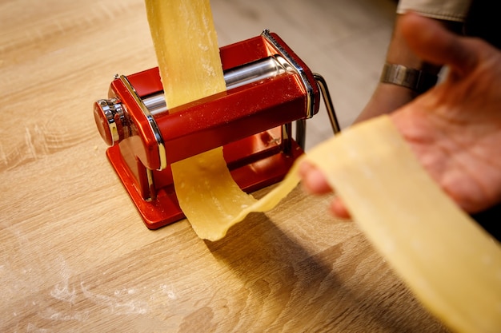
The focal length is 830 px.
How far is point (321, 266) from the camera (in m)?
0.819
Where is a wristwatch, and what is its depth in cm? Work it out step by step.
Pixel: (408, 77)
Endpoints: (382, 72), (435, 83)
Size in pixels = √((435 - 382)² + (83 - 72)²) = 54 px
Actual size ≈ 5.6 cm
Distance from the camera = focal length × actual size / size in pixels = 830 × 5.6 / 54 = 86.1 cm
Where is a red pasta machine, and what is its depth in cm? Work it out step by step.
Pixel: (211, 124)
Endpoints: (108, 157), (324, 85)
Size in pixels = √((324 - 108)² + (157 - 85)²) = 228 px
Actual size ≈ 22.7 cm
Distance from the camera = focal length × actual size / size in pixels = 830 × 22.7 / 228 = 82.6 cm
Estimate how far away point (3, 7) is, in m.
1.146
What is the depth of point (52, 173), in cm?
90.5
